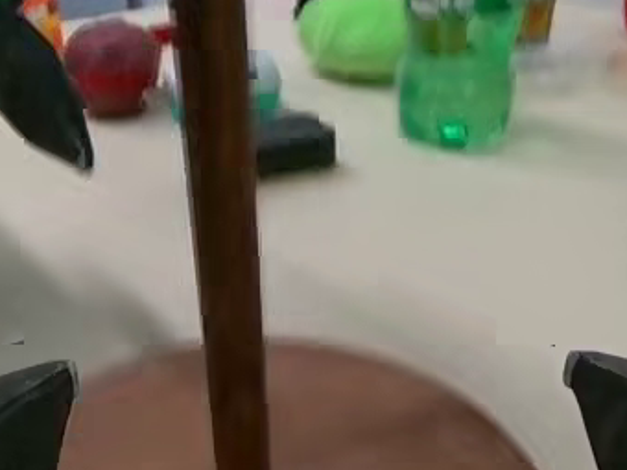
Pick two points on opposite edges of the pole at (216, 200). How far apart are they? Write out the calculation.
Physical size ≈ 1.2 cm
Endpoints: (190, 202), (255, 199)
Apparent size = √((255 − 190)² + (202 − 199)²) = 65 px
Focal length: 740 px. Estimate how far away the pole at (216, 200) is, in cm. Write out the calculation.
Distance = focal length × physical size / apparent size = 740 × 1.2 / 65 = 13.7 cm
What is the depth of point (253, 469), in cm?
17.0
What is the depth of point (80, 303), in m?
0.29
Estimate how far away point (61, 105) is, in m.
0.20
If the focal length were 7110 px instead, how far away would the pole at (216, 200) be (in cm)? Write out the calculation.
Distance = focal length × physical size / apparent size = 7110 × 1.2 / 65 = 131.3 cm
